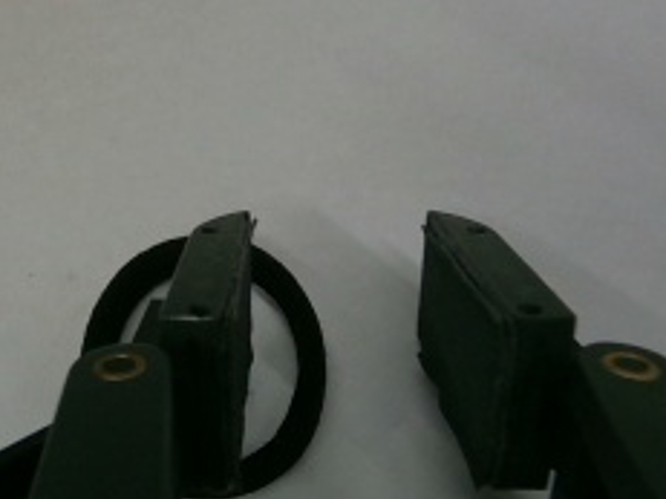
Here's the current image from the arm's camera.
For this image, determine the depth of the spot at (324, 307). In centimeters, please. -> 12 cm from the camera.
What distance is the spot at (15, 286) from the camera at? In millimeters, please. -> About 125 mm from the camera.
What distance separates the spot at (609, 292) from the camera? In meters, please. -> Looks like 0.12 m.
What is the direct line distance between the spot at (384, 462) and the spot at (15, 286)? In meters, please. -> roughly 0.08 m
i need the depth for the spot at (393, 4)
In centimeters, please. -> The spot at (393, 4) sits about 15 cm away.
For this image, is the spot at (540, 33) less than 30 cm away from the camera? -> Yes
